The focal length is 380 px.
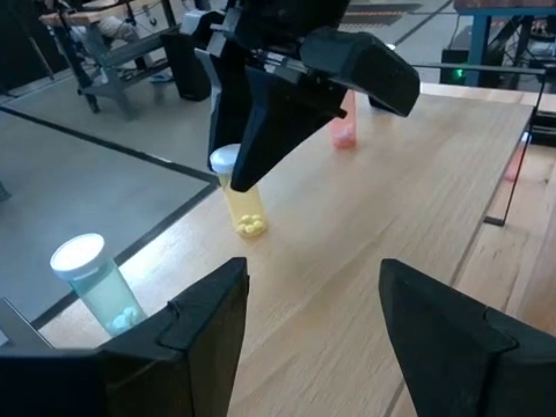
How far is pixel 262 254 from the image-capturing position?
0.250 meters

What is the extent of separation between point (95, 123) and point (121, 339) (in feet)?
11.935

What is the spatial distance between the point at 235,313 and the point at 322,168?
244mm

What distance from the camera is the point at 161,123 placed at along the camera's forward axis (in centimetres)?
301.9

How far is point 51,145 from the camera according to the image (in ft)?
10.012

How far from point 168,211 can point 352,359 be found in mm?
1962

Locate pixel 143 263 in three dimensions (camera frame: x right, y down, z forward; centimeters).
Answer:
(-9.4, 3.8, 26.2)

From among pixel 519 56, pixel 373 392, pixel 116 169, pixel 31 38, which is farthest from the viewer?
pixel 31 38

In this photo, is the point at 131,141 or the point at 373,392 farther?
the point at 131,141

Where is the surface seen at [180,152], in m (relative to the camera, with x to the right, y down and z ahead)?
(-0.664, -0.382, 2.574)

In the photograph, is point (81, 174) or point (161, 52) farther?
point (161, 52)

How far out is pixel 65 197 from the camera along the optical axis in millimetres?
2355

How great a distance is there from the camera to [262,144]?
0.229m

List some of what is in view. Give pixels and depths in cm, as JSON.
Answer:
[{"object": "yellow medicine bottle", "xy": [246, 214], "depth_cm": 26.0}]

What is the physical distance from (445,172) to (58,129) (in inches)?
147.59

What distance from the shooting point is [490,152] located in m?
0.296

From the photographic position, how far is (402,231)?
0.244 metres

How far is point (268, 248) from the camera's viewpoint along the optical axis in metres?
0.253
